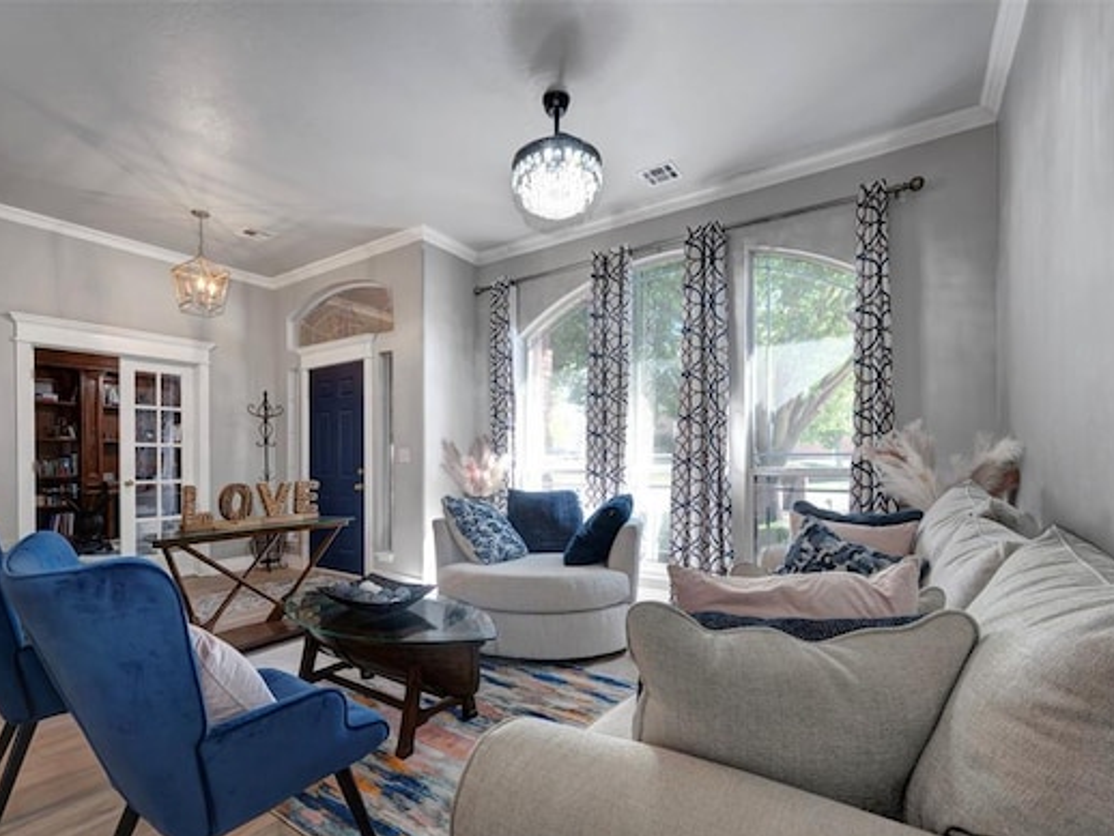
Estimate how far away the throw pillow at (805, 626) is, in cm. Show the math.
Opposite edges: (692, 615), (916, 620)
True span ≈ 35.9 cm
Span in the image = √((916 - 692)² + (620 - 615)²) = 224 px
Focal length ≈ 570 px
Depth = focal length · true span / span in the image = 570 · 35.9 / 224 = 91.4 cm
